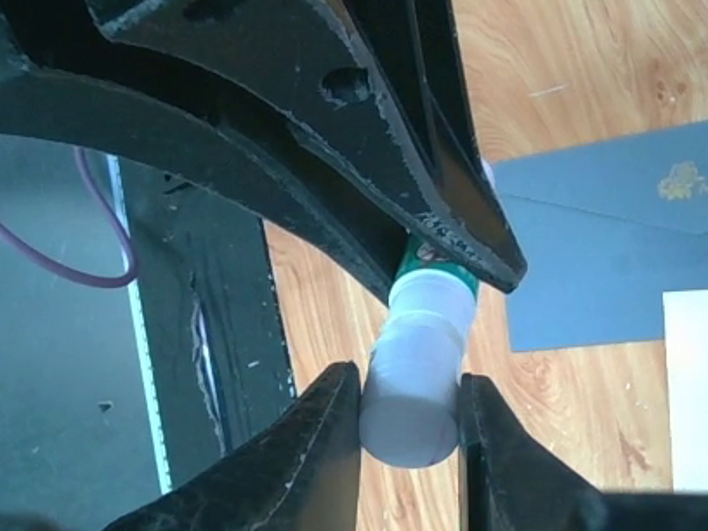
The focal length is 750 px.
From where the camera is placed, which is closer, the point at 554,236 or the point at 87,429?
the point at 554,236

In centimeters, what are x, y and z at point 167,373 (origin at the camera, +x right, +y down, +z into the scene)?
(-13.2, 7.8, 55.1)

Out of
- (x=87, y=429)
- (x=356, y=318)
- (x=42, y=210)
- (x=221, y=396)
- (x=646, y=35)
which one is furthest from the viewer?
(x=42, y=210)

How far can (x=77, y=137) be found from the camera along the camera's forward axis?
0.12 m

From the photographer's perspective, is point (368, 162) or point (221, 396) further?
point (221, 396)

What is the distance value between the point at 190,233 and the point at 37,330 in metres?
0.18

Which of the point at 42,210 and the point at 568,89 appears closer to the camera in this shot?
the point at 568,89

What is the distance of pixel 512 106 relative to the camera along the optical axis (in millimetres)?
430

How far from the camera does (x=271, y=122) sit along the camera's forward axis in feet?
0.44

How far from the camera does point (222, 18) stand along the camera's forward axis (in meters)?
0.10

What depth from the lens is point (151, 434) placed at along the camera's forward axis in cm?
55.4

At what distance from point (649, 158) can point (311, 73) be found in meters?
0.32

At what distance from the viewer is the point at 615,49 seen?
0.40m

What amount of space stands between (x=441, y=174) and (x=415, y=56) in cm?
2.4

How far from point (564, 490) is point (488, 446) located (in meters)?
0.02

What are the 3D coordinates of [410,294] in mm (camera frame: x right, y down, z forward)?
(12, 6, 156)

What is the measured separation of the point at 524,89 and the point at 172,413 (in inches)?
13.01

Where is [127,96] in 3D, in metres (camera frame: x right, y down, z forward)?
(-0.031, -0.024, 0.109)

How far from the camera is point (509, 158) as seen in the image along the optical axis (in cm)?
42.9

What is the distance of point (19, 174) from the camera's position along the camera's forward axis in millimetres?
655

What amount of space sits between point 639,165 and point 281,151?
0.30m

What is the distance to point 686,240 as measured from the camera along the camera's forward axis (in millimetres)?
368

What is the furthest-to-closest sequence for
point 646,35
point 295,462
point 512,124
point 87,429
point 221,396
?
point 87,429 > point 221,396 > point 512,124 > point 646,35 > point 295,462
